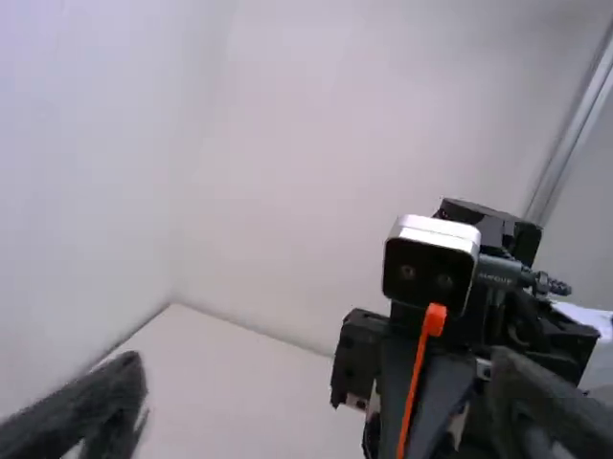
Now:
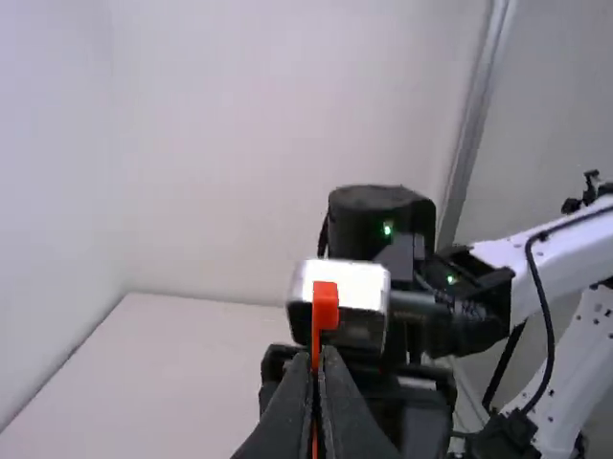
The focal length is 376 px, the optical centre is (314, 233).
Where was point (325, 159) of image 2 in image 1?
[386, 219]
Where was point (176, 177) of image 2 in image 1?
[246, 207]
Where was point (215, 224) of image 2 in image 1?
[270, 257]
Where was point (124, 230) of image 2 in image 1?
[187, 245]
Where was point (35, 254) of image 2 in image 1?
[115, 251]
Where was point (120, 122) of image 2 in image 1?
[210, 150]
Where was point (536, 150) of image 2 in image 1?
[601, 254]
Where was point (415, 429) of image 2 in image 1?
moved
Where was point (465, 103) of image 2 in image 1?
[533, 194]
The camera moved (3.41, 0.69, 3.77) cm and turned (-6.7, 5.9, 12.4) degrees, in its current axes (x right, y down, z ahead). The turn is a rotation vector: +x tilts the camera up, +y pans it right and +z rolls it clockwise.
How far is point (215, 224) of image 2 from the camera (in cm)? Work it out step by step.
Same point in image 1: (270, 257)
Lens distortion: small
Corrected for the turn = (270, 257) rotated by (6.7, -5.9, -12.4) degrees = (232, 227)
Parallax in x = 232 - 215 = 17 px
Pixels from centre = 232 - 314 = -82 px
Depth = (focal length * move right - pixels from centre * move ahead) / parallax = (376 * 3.41 - (-82) * 3.77) / 17 = (1282.16 - (-309.14)) / 17 = 1591.3 / 17 = 93.6 cm
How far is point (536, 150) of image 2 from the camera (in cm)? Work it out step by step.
Same point in image 1: (601, 254)
Lens distortion: small
Corrected for the turn = (601, 254) rotated by (6.7, -5.9, -12.4) degrees = (540, 156)
Parallax in y = 156 - 150 = 6 px, too small to triangulate
Depth ~ 86.7 cm
